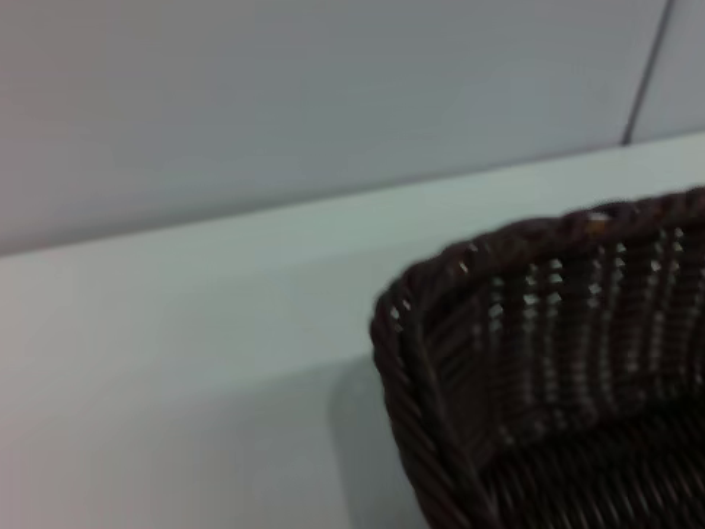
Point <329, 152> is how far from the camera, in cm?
Approx. 50.0 cm

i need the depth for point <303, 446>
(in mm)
Approx. 403 mm

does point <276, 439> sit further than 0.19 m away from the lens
Yep

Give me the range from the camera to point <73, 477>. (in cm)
Approx. 38.8 cm

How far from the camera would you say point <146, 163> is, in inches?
Approx. 18.4 in

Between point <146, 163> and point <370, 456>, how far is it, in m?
Approx. 0.194 m

